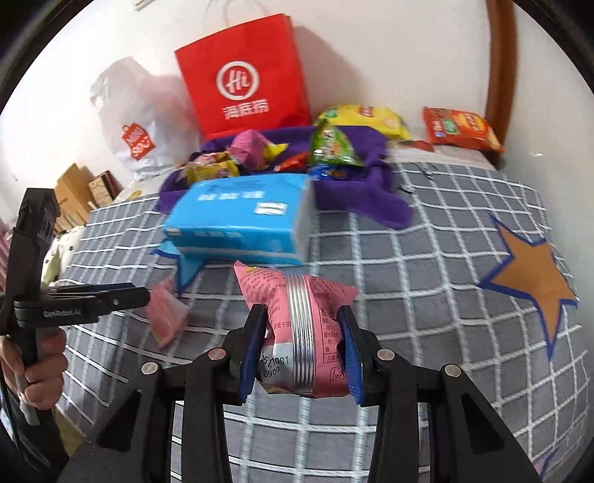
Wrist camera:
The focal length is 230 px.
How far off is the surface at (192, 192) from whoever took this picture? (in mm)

approx. 244 millimeters

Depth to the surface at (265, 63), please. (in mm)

approx. 299 millimeters

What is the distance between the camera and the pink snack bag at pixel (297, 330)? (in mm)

approx. 90 millimeters

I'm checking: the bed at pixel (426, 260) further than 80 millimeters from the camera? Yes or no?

yes

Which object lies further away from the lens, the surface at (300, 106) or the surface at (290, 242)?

the surface at (300, 106)

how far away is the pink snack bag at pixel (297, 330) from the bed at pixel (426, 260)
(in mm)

approx. 172 millimeters

